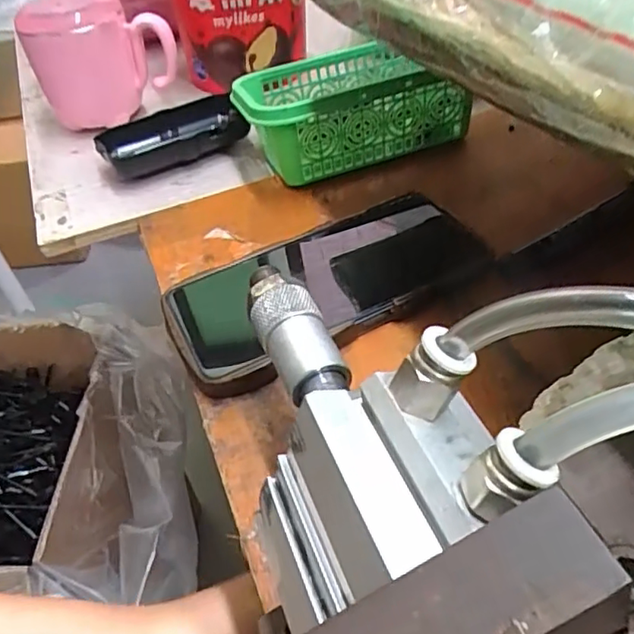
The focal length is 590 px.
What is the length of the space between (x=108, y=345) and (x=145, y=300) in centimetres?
94.3

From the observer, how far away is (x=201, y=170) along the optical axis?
429 mm

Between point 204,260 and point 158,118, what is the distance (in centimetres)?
15.7

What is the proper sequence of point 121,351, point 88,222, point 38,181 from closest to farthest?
point 88,222 → point 38,181 → point 121,351

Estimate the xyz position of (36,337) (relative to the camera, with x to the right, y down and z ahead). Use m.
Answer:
(-0.345, 0.025, 0.722)

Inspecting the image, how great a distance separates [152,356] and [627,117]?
60.4 centimetres

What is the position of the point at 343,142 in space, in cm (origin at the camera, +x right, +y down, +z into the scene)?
(1.7, -11.2, 37.6)

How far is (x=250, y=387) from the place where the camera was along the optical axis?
0.896 ft

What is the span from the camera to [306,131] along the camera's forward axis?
354 millimetres

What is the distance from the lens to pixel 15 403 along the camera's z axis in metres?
0.72

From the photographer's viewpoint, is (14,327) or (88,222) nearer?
(88,222)

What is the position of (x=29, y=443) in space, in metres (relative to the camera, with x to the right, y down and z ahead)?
(-0.339, 0.148, 0.692)

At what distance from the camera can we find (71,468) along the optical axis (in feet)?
1.89

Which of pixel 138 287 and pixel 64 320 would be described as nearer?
pixel 64 320

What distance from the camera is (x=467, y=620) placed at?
3.99 inches

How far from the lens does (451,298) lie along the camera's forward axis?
0.992 ft

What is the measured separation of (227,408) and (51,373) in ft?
1.93

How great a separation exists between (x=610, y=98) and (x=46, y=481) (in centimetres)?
70.7

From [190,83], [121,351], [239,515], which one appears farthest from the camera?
[121,351]

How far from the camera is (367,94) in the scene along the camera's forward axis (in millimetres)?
353

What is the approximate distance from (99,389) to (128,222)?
321 mm

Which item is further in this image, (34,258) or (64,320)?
(34,258)

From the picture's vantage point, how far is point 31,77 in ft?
1.85
